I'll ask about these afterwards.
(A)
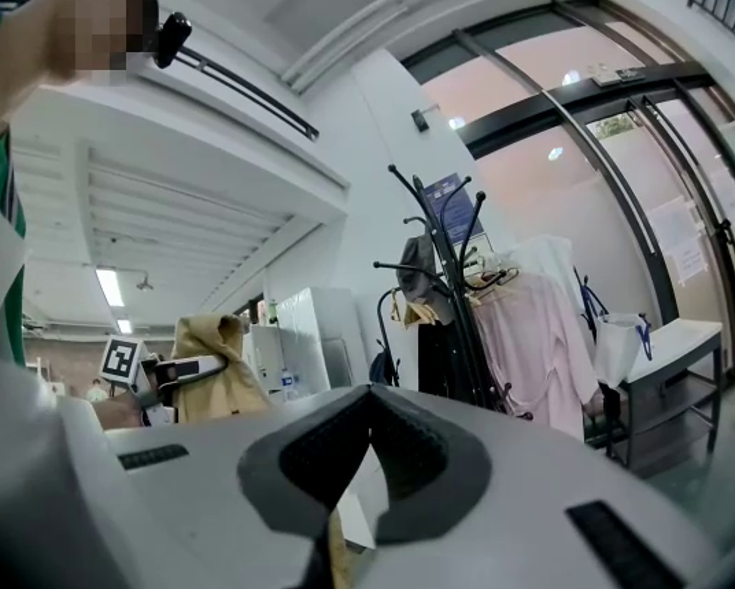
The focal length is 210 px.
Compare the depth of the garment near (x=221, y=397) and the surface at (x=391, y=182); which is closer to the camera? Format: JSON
{"result": "garment near (x=221, y=397)"}
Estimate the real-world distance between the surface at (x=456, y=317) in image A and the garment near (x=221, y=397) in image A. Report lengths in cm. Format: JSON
{"result_cm": 50.6}
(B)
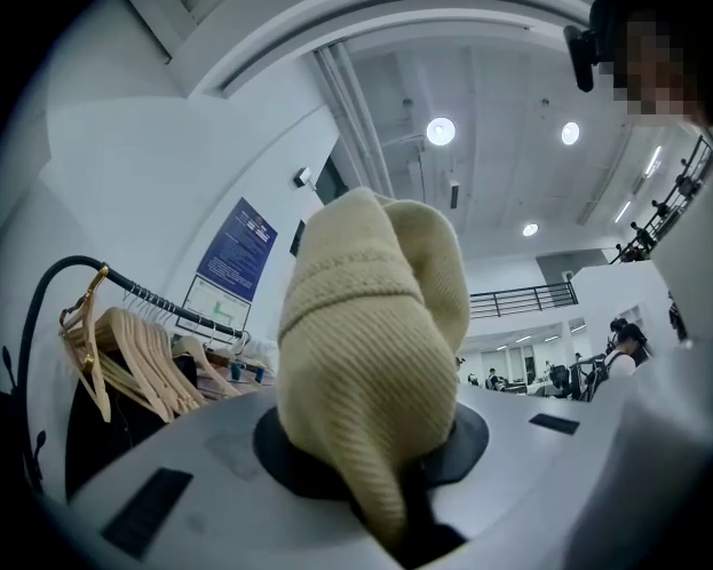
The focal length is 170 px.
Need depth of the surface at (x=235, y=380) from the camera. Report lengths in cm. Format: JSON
{"result_cm": 41.4}
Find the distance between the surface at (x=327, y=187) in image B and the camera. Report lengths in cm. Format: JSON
{"result_cm": 271.2}
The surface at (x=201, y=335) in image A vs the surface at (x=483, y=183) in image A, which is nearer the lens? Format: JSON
{"result": "surface at (x=201, y=335) in image A"}
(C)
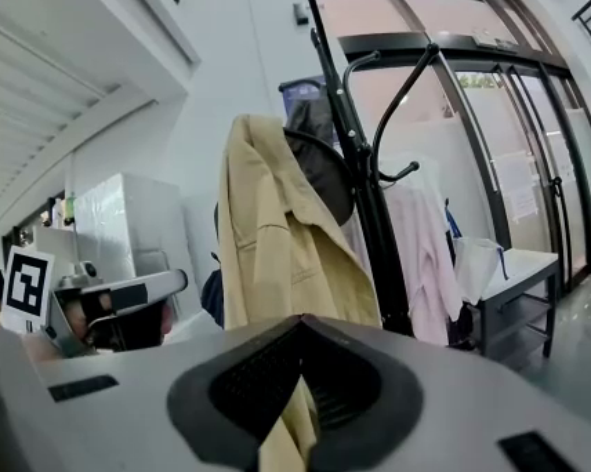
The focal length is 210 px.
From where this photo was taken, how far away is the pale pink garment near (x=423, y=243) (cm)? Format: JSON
{"result_cm": 72.1}
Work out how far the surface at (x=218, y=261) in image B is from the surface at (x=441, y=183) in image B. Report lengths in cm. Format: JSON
{"result_cm": 448.1}
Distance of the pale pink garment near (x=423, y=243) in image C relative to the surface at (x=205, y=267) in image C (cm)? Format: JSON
{"result_cm": 103.9}
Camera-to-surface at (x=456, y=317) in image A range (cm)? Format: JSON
{"result_cm": 49.7}
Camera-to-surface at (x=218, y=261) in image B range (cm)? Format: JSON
{"result_cm": 63.4}
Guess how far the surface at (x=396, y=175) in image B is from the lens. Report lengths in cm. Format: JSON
{"result_cm": 361.7}
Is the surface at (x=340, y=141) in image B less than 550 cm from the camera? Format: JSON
{"result": true}
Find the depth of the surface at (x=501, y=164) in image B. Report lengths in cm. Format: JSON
{"result_cm": 279.8}
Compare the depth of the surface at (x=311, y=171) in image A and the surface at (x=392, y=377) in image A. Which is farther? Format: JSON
{"result": "surface at (x=311, y=171) in image A"}
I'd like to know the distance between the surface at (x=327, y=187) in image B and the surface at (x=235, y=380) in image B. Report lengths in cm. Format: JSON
{"result_cm": 301.8}
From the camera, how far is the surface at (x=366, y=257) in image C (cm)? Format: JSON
{"result_cm": 37.9}
